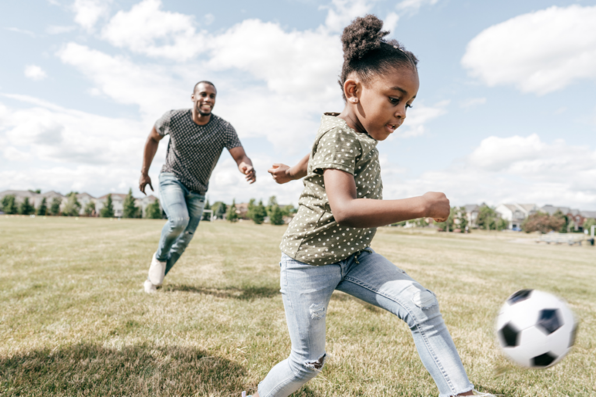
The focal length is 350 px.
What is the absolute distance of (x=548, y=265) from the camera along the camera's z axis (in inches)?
547

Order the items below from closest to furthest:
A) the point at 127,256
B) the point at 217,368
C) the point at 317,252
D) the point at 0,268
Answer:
the point at 317,252
the point at 217,368
the point at 0,268
the point at 127,256

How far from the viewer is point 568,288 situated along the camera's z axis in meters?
8.29

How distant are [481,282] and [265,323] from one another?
6.42 meters

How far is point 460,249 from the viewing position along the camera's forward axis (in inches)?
813

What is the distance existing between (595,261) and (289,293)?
22.5 metres

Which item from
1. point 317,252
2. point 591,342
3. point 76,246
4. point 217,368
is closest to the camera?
point 317,252

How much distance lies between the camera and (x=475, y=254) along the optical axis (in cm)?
1711

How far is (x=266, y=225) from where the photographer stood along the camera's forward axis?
7081 cm

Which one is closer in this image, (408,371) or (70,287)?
(408,371)

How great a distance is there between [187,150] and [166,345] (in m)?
2.64

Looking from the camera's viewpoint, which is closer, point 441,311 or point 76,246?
point 441,311

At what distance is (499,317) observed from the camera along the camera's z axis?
192 cm

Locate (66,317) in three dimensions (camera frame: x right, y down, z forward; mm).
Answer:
(-2529, 1304, 3805)

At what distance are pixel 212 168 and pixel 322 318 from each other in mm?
3603

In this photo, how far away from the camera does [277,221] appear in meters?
73.9

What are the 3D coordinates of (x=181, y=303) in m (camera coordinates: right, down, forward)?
(-1.54, 1.38, 4.59)

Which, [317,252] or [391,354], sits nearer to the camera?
[317,252]

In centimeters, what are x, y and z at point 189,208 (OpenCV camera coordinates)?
(-158, 15, 507)

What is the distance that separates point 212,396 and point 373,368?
1335mm

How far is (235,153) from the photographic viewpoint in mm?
4820

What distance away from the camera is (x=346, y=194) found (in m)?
1.56

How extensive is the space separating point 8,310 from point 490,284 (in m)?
8.77
